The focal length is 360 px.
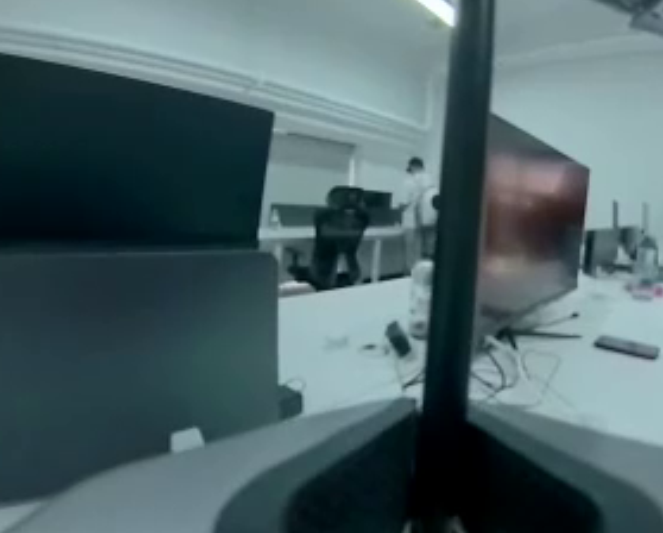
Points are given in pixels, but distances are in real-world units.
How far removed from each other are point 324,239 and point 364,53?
9.181 feet

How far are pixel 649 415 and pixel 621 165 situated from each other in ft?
11.940

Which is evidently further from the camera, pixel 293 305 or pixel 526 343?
pixel 293 305

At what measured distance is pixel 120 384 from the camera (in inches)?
14.40

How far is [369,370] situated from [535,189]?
1.615 ft

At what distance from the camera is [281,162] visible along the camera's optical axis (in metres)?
4.044

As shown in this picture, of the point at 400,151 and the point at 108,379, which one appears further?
the point at 400,151

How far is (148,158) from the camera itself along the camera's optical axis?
0.513 meters

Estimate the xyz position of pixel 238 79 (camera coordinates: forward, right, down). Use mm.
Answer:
(2937, -861, -1590)

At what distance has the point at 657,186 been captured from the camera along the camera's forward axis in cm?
253.2

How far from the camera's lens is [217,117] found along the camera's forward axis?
55.9cm

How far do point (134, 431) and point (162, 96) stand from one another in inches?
17.34

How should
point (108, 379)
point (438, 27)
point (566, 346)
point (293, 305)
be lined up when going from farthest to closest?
point (438, 27), point (293, 305), point (566, 346), point (108, 379)

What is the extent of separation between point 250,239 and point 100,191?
10.31 inches

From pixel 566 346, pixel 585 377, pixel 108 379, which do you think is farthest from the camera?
pixel 566 346

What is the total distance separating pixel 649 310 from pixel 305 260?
2.779 meters

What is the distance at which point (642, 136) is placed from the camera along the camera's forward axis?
258.4 cm

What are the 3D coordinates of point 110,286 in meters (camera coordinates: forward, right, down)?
(0.348, -0.220, 0.022)

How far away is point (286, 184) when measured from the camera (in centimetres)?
413.6

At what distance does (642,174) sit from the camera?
263.4 cm

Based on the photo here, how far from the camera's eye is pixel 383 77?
4.463m

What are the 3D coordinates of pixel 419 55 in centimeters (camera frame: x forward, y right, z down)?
(470.3, 119.5, -315.1)

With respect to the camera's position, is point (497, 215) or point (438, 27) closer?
point (497, 215)
